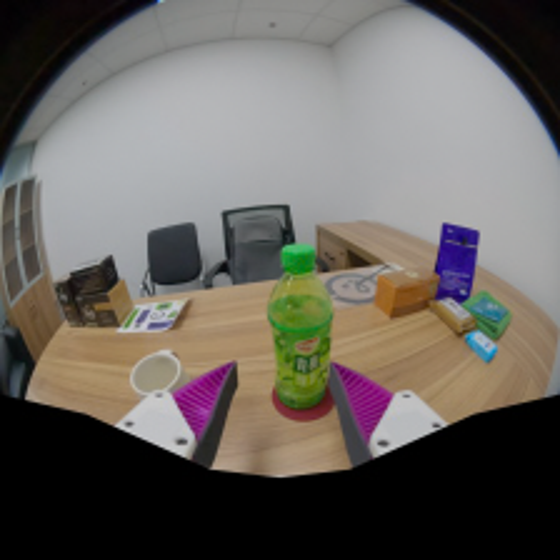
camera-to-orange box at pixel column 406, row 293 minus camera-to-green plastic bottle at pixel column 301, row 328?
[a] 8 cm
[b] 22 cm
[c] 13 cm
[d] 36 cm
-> b
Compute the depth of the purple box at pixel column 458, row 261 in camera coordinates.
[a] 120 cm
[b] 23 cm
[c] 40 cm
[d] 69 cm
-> c
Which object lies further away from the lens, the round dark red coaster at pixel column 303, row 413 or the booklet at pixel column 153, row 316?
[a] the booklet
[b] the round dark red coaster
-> a
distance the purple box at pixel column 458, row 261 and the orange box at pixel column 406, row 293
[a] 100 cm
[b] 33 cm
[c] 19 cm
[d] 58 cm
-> c
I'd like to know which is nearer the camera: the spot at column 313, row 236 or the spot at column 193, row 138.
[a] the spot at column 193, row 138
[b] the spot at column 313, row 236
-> a
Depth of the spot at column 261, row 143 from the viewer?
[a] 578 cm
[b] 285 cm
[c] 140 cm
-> c
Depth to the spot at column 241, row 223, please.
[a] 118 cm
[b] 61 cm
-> a
